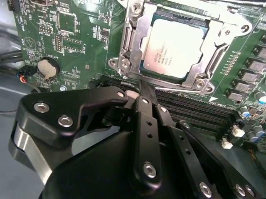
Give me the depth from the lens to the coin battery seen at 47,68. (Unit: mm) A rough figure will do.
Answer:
Approx. 168 millimeters.
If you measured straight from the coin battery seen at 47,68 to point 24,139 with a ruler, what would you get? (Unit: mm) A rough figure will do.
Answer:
Approx. 116 millimeters.
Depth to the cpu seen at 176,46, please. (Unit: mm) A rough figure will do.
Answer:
Approx. 131 millimeters.
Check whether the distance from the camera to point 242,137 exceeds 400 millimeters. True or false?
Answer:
False.
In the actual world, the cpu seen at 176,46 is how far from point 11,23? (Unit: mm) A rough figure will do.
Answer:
Approx. 170 millimeters.
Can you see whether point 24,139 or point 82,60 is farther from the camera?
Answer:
Point 82,60.
